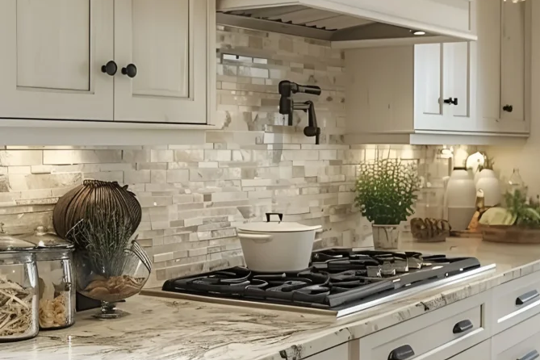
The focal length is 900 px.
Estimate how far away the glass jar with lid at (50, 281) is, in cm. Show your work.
Edge pixels: (51, 233), (59, 329)
Real size ~ 22.1 cm
Size in the image = sqrt((59 - 51)**2 + (329 - 233)**2) = 96 px
Depth = focal length * real size / size in the image = 900 * 22.1 / 96 = 207.2 cm
